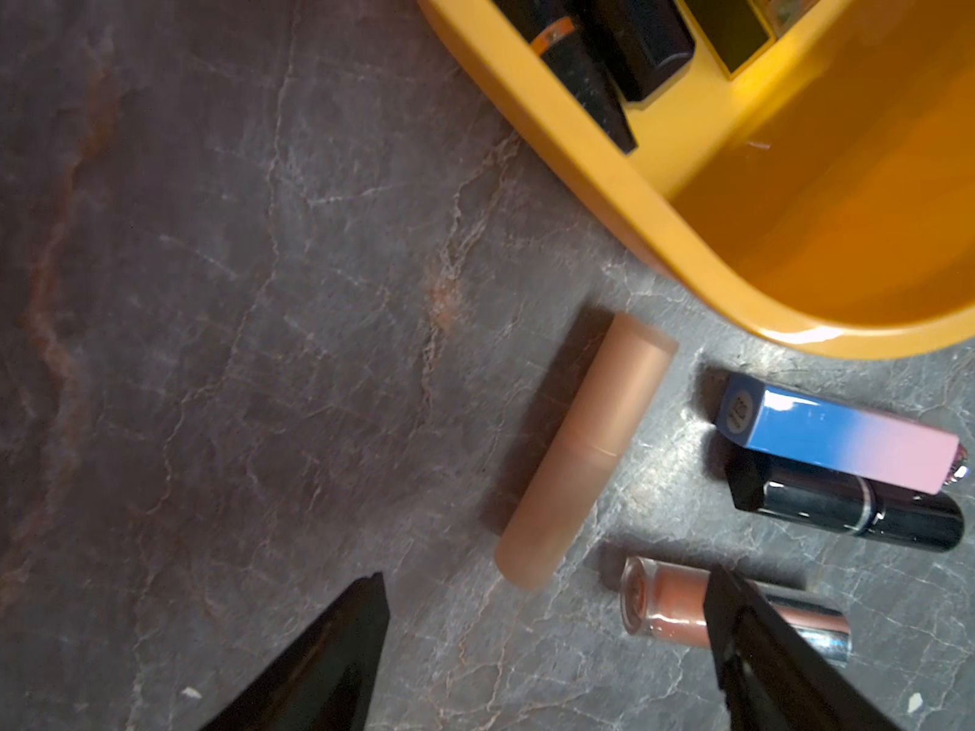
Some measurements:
Give the depth of the storage box at (655, 221) relative to the camera. about 6.2 cm
How far forward, along the gripper's axis, is the nude gloss tube at (662, 605) from the tips of the jaws? about 2.2 cm
Does the direction the gripper faces take it within 3 cm of the nude gloss tube at (662, 605)? no
Should the end effector go left or right so it's aligned with the storage box at (655, 221)? right
